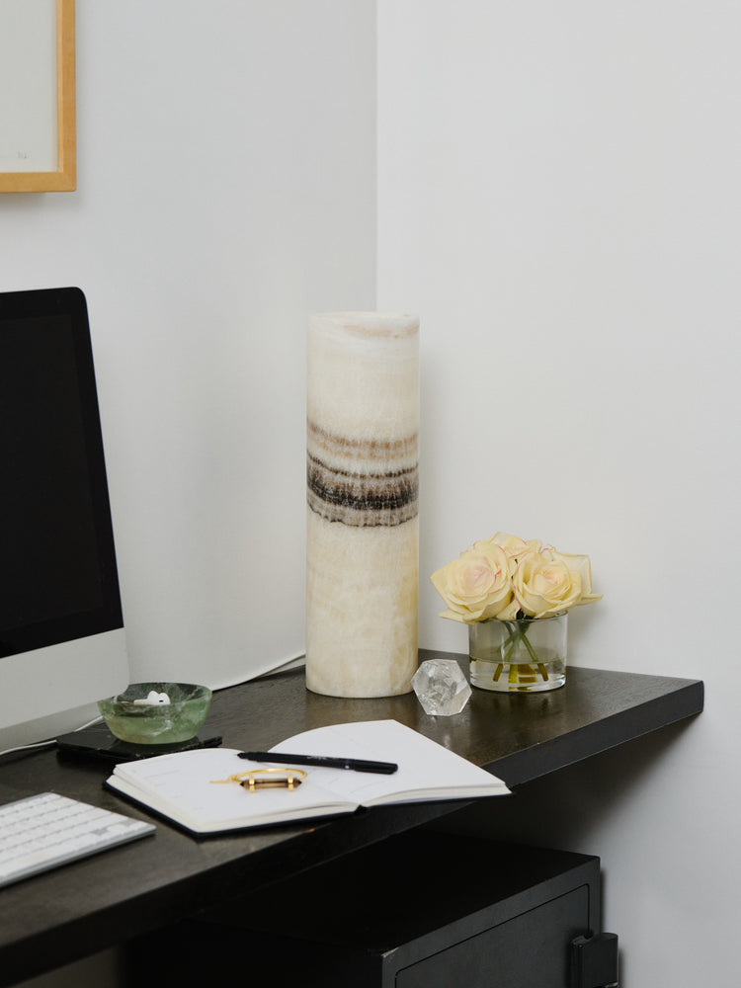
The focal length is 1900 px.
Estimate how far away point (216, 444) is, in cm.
189.3
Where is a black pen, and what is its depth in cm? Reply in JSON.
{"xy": [320, 761], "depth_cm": 153.2}
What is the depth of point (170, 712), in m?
1.612
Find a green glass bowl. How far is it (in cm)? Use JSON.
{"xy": [157, 715], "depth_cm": 160.8}
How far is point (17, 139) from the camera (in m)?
1.651
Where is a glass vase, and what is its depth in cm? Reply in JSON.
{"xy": [519, 654], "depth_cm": 185.8}
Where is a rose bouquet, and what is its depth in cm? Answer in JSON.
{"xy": [514, 601], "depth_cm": 184.2}
